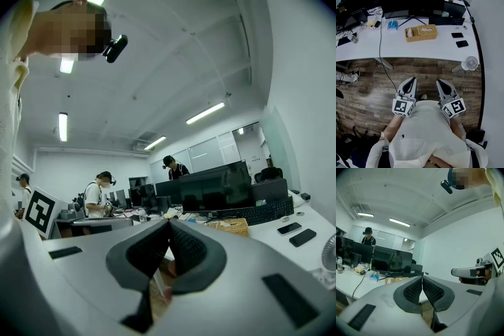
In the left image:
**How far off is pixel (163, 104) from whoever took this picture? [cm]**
~276.9 cm.

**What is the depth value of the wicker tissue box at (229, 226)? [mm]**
~471 mm.

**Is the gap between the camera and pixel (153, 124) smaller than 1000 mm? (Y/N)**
N.

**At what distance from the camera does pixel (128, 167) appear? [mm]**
~4490 mm.

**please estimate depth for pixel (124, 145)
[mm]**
~4319 mm.

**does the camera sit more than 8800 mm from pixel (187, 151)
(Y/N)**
N.

